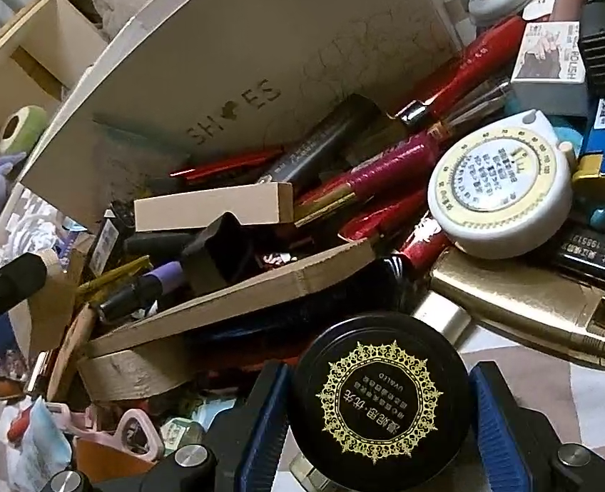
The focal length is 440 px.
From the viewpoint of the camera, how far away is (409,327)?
11.0 cm

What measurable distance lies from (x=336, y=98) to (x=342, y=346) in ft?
0.49

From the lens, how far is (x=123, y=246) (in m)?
0.26

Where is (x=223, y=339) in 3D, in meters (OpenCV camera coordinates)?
(-0.034, 0.039, 0.182)

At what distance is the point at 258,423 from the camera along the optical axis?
0.299 ft

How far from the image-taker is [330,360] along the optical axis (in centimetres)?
11.2

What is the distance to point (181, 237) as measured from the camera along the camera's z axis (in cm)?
21.4

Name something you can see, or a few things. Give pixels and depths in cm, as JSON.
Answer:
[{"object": "black round tin", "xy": [383, 405], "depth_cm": 10.4}]

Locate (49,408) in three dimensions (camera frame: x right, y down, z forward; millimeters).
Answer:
(-166, 99, 234)

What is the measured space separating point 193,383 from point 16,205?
32.69 inches

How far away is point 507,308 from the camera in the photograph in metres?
0.13

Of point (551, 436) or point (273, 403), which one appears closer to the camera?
point (551, 436)

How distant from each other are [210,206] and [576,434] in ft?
0.57

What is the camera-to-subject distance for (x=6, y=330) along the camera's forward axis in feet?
0.81

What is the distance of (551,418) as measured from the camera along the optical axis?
10.3 cm

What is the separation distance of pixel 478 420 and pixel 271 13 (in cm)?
18.5

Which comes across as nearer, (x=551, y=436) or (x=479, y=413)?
(x=551, y=436)

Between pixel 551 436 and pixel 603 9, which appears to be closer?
pixel 551 436
